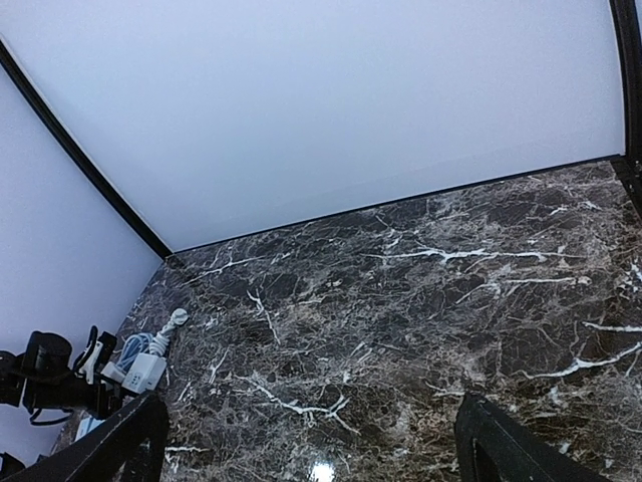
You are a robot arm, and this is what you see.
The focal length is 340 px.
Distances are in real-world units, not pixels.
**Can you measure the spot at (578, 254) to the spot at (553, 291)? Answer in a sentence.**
distance from the spot at (578, 254) to the spot at (553, 291) is roughly 6.4 centimeters

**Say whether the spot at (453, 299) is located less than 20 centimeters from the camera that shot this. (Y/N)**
N

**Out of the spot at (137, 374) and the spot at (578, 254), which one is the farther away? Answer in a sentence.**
Of the spot at (137, 374) and the spot at (578, 254), the one farther from the camera is the spot at (137, 374).

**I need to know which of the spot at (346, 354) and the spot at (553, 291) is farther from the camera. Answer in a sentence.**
Of the spot at (346, 354) and the spot at (553, 291), the one with the larger depth is the spot at (346, 354).

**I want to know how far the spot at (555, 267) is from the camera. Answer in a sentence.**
From where the picture was taken, the spot at (555, 267) is about 33.6 centimeters away.

